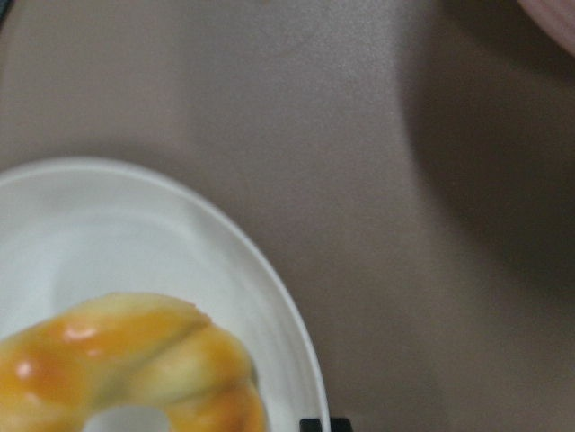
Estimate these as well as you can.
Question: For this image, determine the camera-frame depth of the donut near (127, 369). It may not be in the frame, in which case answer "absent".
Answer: around 149 millimetres

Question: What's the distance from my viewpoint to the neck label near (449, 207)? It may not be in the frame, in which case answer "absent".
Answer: absent

